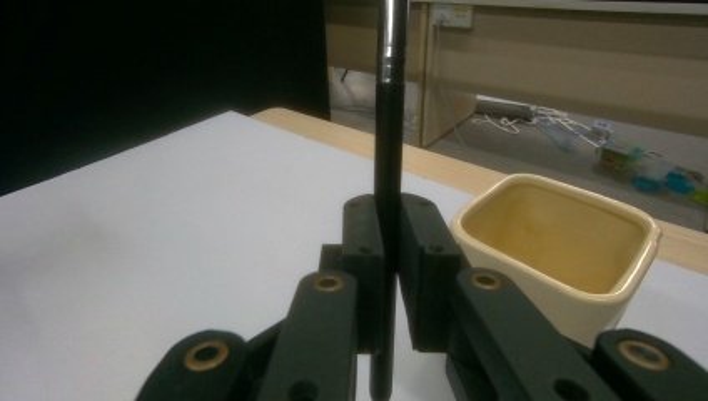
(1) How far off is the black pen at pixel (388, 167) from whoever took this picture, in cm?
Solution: 8.8cm
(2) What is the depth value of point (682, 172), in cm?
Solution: 147.3cm
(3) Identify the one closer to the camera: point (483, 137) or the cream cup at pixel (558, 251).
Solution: The cream cup at pixel (558, 251)
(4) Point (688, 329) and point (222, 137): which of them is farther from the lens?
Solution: Point (222, 137)
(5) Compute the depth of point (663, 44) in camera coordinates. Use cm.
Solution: 109.1cm
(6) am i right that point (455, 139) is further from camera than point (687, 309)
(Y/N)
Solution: Y
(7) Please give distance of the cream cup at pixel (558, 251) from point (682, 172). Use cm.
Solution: 175.0cm
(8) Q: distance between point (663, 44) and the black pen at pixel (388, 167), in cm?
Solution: 144.3cm
